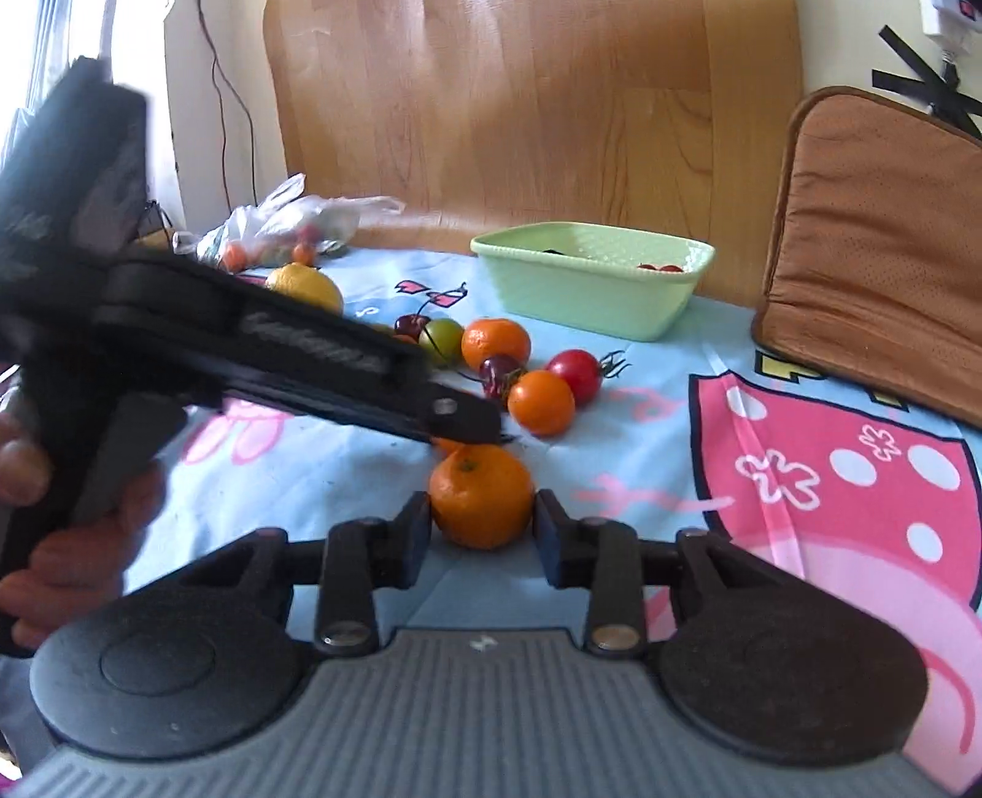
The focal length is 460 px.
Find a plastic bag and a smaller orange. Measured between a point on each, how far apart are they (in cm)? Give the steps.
Plastic bag: pixel (288, 228), depth: about 52.1 cm
Smaller orange: pixel (540, 400), depth: about 19.9 cm
Offset across the image: about 34.4 cm
Depth offset = 52.1 - 19.9 = 32.2 cm
Straight-line distance = sqrt(offset across the image^2 + depth offset^2) = sqrt(34.4^2 + 32.2^2) = 47.1 cm
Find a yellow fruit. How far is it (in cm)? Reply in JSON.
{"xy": [298, 281], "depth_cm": 28.7}
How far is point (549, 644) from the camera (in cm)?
5.4
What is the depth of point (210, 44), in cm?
55.6
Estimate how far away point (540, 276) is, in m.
0.302
